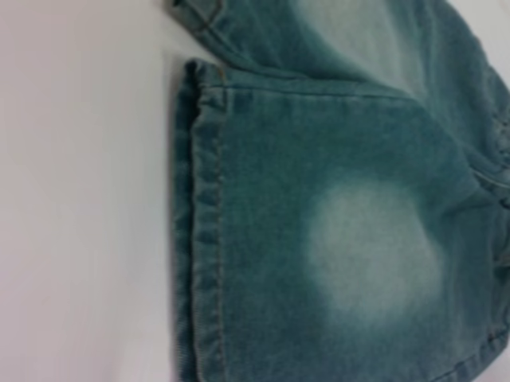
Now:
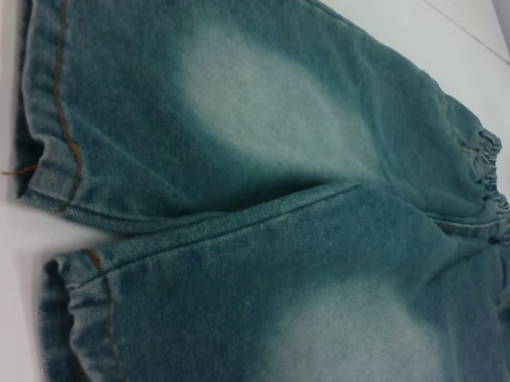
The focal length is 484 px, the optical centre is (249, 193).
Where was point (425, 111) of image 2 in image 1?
[471, 71]
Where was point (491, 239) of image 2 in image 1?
[501, 201]
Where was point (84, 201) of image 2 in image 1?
[217, 28]
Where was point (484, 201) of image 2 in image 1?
[502, 169]
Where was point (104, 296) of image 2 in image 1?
[222, 104]
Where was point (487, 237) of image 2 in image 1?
[499, 196]
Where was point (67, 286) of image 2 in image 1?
[200, 85]
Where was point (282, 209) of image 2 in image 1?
[357, 92]
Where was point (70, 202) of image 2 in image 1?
[208, 24]
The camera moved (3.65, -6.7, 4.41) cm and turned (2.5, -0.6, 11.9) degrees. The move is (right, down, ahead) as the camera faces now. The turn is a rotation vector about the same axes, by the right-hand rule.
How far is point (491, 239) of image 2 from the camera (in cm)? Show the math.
Match in image 1: (501, 201)
Lens distortion: small
With the camera's turn undone = (501, 201) rotated by (-2.5, 0.6, -11.9) degrees = (506, 169)
Parallax in y = 169 - 239 = -70 px
Pixels from centre = 169 - 193 = -24 px
Depth = (focal length * move down - pixels from centre * move ahead) / parallax = (484 * (-6.7) - (-24) * 4.41) / (-70) = (-3242.8 - (-105.84)) / (-70) = -3136.96 / (-70) = 44.8 cm
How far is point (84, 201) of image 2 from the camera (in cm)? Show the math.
Match in image 1: (217, 28)
Lens distortion: small
With the camera's turn undone = (217, 28) rotated by (-2.5, 0.6, -11.9) degrees = (192, 61)
Parallax in y = 61 - 201 = -140 px
Pixels from centre = 61 - 193 = -132 px
Depth = (focal length * move down - pixels from centre * move ahead) / parallax = (484 * (-6.7) - (-132) * 4.41) / (-140) = (-3242.8 - (-582.12)) / (-140) = -2660.68 / (-140) = 19.0 cm
